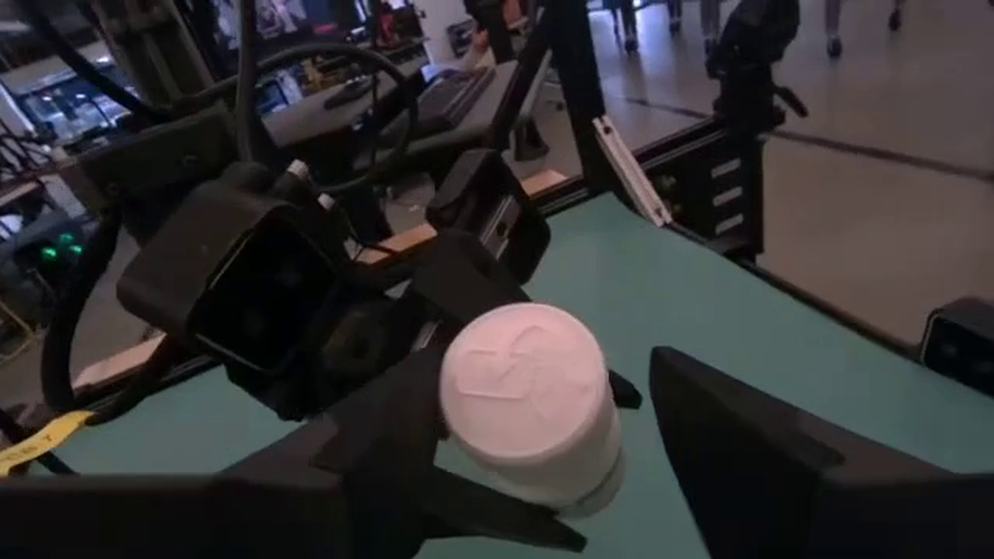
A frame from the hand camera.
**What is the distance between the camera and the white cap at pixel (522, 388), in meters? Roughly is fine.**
0.10

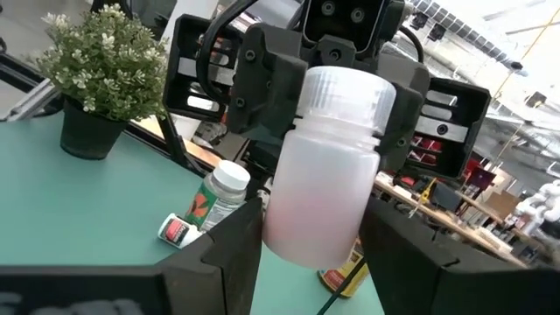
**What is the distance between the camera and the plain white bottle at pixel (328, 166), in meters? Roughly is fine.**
0.08

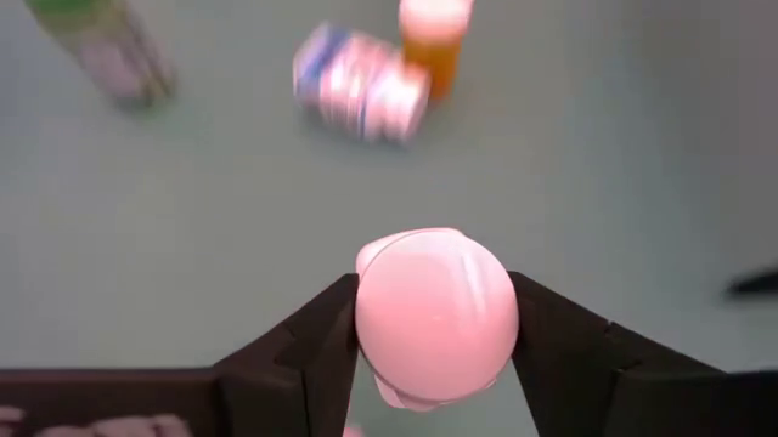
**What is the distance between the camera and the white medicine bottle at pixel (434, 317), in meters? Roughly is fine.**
0.09

